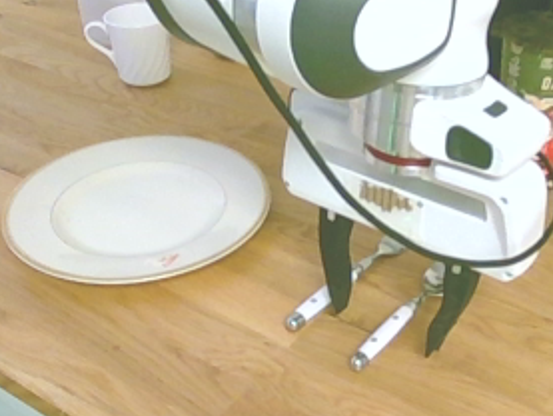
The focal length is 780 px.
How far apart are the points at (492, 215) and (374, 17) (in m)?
0.17
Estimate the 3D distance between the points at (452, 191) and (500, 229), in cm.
4.1
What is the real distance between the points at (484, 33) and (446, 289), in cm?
17.9
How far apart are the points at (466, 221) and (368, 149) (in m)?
0.08
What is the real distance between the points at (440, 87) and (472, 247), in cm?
11.1
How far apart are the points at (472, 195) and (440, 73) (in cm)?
8.4
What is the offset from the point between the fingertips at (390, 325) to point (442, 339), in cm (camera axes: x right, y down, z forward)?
3.5, 0.8, -4.1
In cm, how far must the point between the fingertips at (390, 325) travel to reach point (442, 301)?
7.1
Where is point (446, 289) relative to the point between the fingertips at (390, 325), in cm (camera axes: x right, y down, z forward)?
3.3, -3.0, -6.7
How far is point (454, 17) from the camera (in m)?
0.42
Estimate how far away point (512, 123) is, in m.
0.48
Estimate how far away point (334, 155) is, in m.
0.56
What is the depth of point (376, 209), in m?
0.56
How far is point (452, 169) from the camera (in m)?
0.49
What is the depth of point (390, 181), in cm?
54.1
